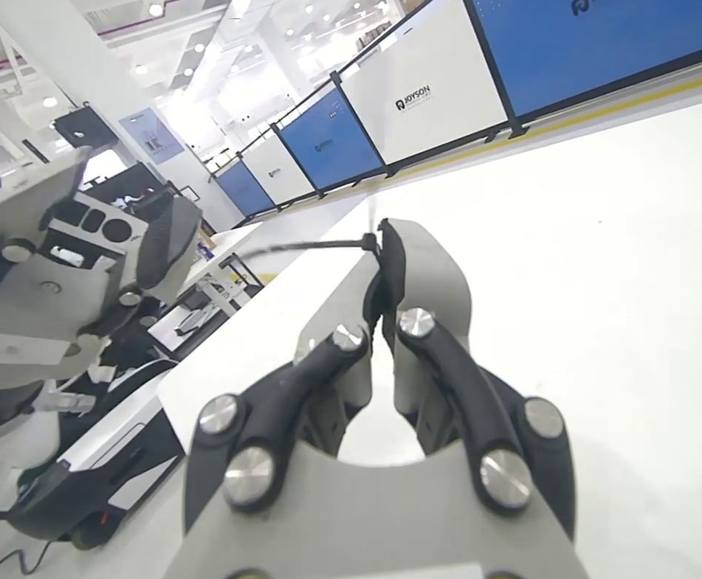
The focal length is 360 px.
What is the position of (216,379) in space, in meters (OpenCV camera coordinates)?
(-0.182, 0.121, 0.514)

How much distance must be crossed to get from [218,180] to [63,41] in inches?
95.85

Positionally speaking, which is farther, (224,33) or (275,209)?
(224,33)

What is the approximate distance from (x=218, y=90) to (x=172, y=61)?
99.6 cm

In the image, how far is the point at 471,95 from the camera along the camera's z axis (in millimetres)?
2273

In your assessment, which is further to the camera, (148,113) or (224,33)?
(224,33)

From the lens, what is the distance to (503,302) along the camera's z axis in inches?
11.14

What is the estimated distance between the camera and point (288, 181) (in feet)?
14.809

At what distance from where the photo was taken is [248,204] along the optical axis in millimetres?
5681

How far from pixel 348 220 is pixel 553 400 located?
60.5 cm

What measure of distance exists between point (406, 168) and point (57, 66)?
4854 mm

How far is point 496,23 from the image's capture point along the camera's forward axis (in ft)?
6.032

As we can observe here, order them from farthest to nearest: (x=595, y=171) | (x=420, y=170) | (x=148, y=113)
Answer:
(x=148, y=113)
(x=420, y=170)
(x=595, y=171)

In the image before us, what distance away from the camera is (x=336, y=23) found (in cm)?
669.3

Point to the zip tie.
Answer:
(304, 245)

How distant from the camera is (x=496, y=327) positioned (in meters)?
0.268

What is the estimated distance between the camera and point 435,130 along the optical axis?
267.8 centimetres

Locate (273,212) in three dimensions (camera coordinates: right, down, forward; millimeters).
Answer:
(-1100, -1222, 5094)
